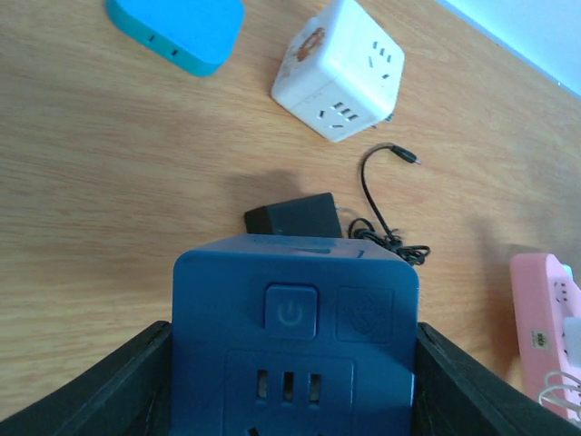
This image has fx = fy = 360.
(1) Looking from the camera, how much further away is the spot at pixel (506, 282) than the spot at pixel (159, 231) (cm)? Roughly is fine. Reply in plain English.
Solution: Along the optical axis, the spot at pixel (506, 282) lies beyond the spot at pixel (159, 231) by 20 cm.
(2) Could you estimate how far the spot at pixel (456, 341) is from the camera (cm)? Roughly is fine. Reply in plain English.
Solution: Along the camera's viewing axis, the spot at pixel (456, 341) is 30 cm out.
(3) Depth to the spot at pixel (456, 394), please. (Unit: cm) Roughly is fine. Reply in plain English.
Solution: The spot at pixel (456, 394) sits 7 cm from the camera.
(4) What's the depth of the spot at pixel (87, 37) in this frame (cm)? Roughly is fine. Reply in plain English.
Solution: Seen from the camera, the spot at pixel (87, 37) lies at a depth of 17 cm.
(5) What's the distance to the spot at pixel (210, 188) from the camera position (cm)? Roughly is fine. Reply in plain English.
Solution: The spot at pixel (210, 188) is at a depth of 19 cm.
